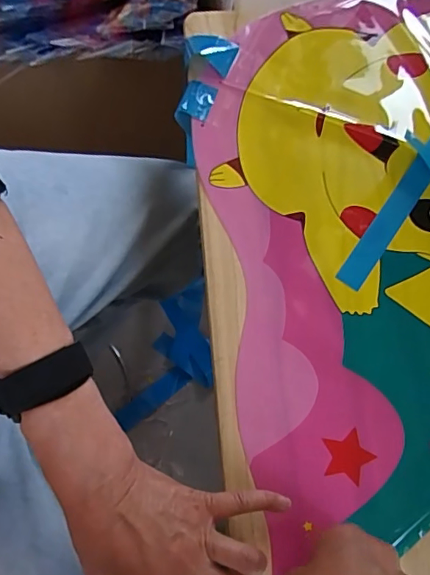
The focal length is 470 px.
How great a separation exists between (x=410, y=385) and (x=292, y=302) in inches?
4.94

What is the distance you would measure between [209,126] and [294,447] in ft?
1.02

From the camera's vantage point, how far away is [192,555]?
285 millimetres

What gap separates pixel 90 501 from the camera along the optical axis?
279mm

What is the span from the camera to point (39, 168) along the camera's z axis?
477 mm

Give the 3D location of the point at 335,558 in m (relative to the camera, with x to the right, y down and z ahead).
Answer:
(0.074, 0.167, 0.264)

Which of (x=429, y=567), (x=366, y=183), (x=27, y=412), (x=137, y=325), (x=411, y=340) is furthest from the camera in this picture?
(x=137, y=325)

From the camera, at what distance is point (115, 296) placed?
512 millimetres

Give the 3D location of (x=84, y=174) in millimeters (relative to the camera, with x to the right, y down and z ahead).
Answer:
(-131, -110, 497)

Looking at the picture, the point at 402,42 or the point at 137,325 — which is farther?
the point at 137,325

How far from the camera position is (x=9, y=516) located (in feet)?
1.13

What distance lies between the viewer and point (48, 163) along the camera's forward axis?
19.32 inches

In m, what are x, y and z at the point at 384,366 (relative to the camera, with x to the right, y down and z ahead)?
(0.148, 0.070, 0.398)

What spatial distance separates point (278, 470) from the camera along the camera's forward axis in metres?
0.36

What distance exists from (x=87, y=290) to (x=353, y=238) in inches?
10.40

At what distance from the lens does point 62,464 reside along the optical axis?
0.28 m

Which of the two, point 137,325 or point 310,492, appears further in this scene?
point 137,325

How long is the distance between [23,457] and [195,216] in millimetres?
329

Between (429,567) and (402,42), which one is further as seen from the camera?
(402,42)

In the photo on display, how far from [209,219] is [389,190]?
16.9cm

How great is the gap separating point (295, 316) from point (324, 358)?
0.149ft

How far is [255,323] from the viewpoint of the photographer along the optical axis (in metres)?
0.41

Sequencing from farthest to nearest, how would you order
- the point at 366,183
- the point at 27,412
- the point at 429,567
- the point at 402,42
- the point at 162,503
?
the point at 402,42 → the point at 366,183 → the point at 429,567 → the point at 162,503 → the point at 27,412
